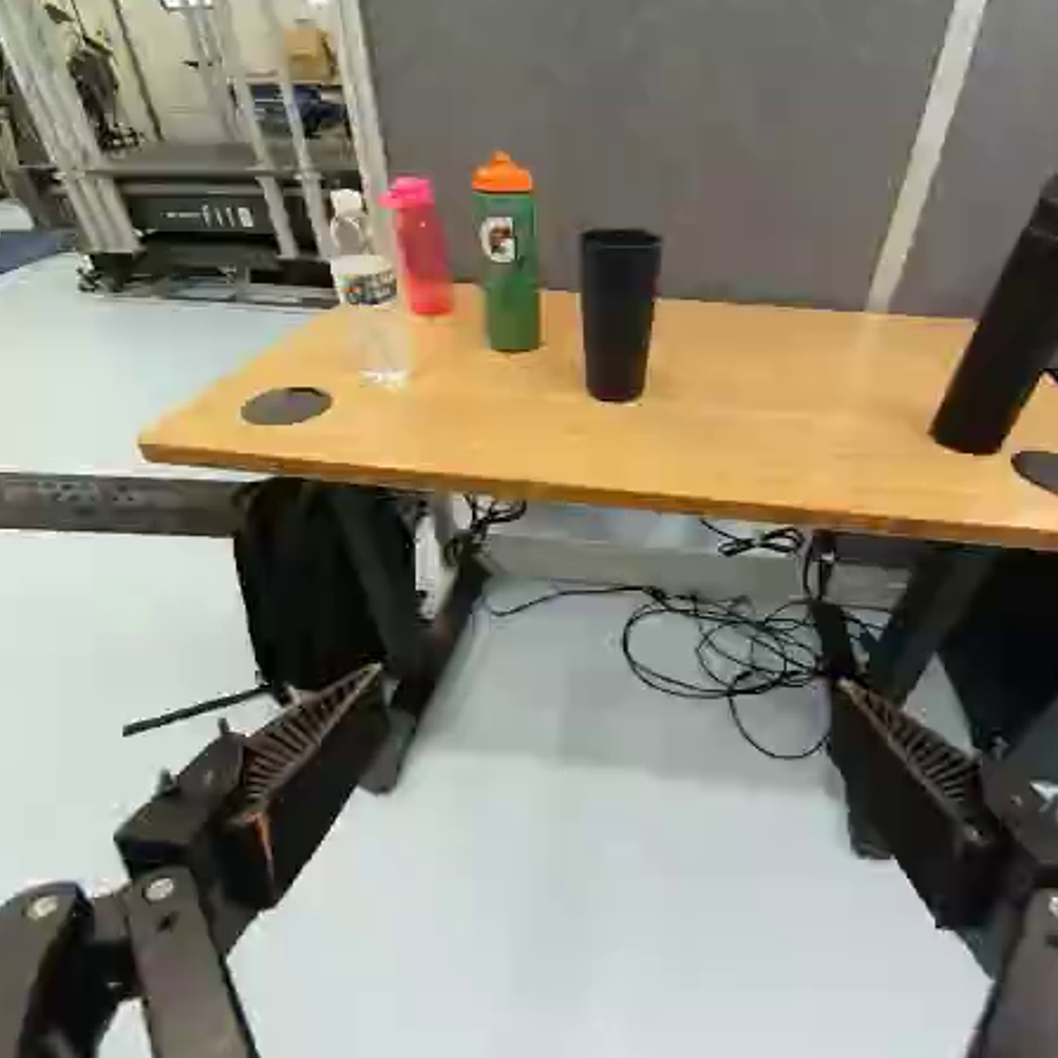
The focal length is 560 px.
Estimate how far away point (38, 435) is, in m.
1.895
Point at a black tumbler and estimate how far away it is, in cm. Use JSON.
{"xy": [619, 256], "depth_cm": 54.5}
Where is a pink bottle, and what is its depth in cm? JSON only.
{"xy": [409, 197], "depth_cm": 75.8}
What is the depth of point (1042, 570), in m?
0.930
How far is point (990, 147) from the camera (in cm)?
80.0
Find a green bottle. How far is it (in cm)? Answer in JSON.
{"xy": [504, 185], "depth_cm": 63.3}
